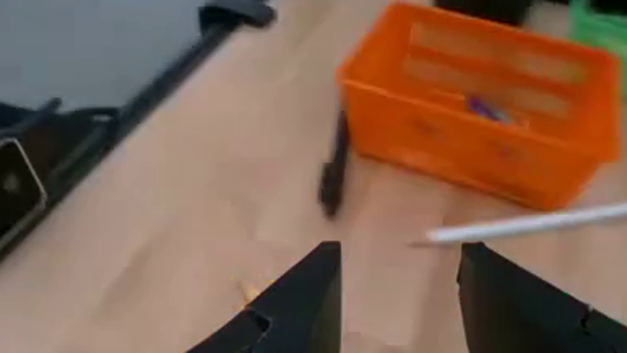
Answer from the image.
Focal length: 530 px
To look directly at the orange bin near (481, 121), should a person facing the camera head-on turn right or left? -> left
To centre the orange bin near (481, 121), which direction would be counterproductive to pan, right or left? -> left
